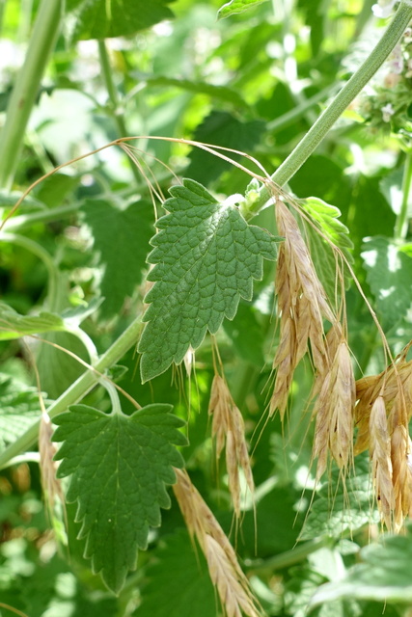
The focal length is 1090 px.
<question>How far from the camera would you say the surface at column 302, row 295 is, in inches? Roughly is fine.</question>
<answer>7</answer>
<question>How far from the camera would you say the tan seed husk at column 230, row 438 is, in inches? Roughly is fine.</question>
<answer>8</answer>
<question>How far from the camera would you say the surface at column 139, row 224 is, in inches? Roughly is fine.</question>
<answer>10</answer>
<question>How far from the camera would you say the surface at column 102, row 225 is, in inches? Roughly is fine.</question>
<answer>10</answer>
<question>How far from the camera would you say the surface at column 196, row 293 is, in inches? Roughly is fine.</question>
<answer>7</answer>
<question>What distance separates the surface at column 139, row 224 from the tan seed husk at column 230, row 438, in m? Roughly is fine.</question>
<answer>0.08</answer>
